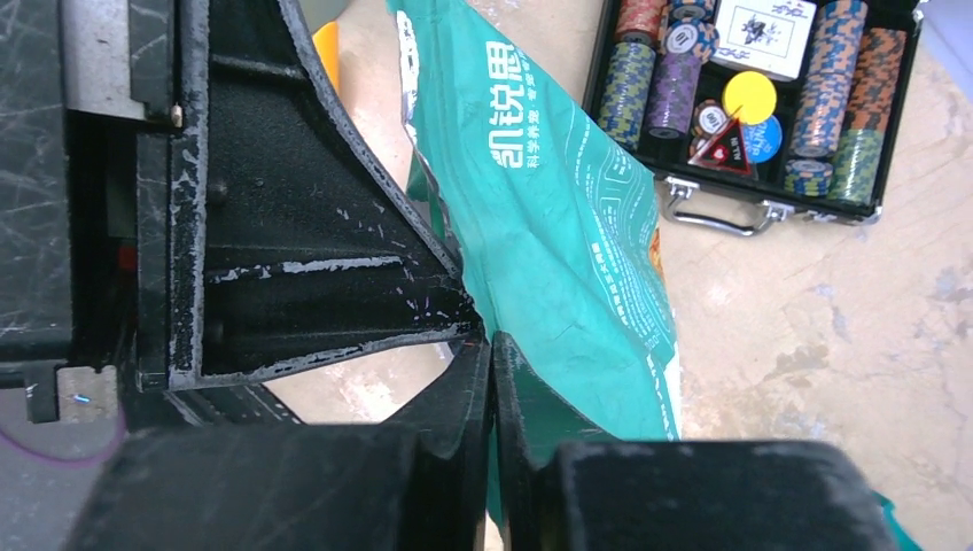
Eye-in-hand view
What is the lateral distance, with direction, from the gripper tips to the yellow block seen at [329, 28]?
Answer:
It's 13.1 cm left.
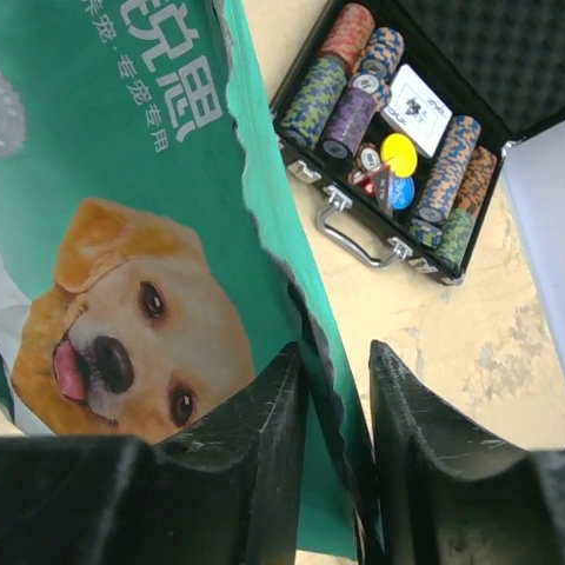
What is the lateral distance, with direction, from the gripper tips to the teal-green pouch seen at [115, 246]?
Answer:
It's 7.6 cm left.
